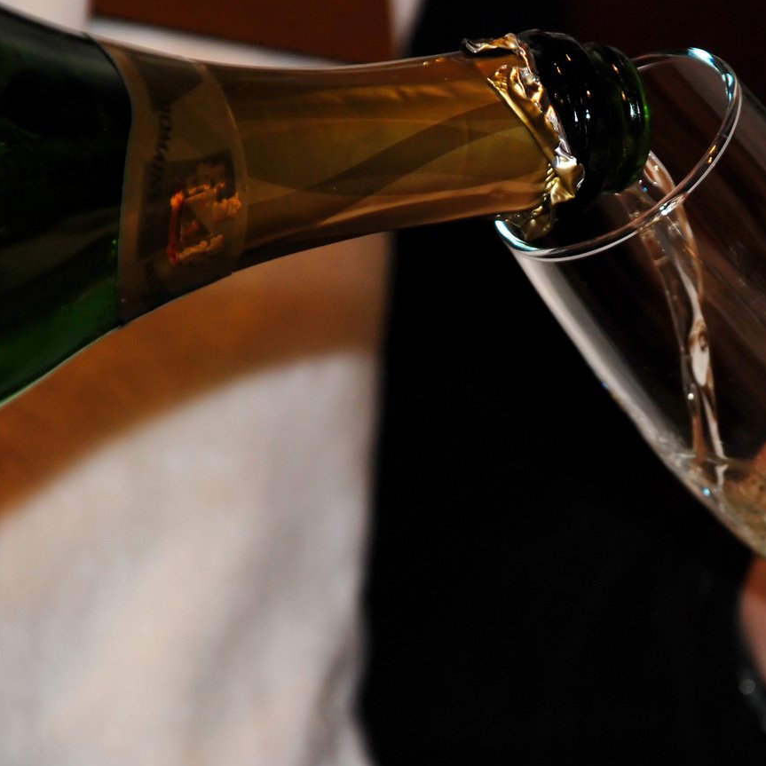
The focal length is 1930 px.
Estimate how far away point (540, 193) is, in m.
0.374
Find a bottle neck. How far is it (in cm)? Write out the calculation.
Pixel: (361, 153)
Opposite edges: (127, 186), (643, 110)
Size in pixels = √((643 − 127)² + (186 − 110)²) = 522 px
Actual size ≈ 9.8 cm
Depth = focal length × actual size / size in pixels = 1930 × 9.8 / 522 = 36.2 cm
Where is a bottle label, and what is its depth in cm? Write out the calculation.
Pixel: (177, 182)
Opposite edges: (174, 58), (177, 293)
Size in pixels = √((177 − 174)² + (293 − 58)²) = 235 px
Actual size ≈ 4.4 cm
Depth = focal length × actual size / size in pixels = 1930 × 4.4 / 235 = 36.1 cm
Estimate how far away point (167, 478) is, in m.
0.511
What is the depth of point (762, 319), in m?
0.384
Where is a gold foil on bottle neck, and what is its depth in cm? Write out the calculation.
Pixel: (537, 125)
Opposite edges: (506, 35), (553, 225)
Size in pixels = √((553 − 506)² + (225 − 35)²) = 196 px
Actual size ≈ 3.7 cm
Depth = focal length × actual size / size in pixels = 1930 × 3.7 / 196 = 36.4 cm
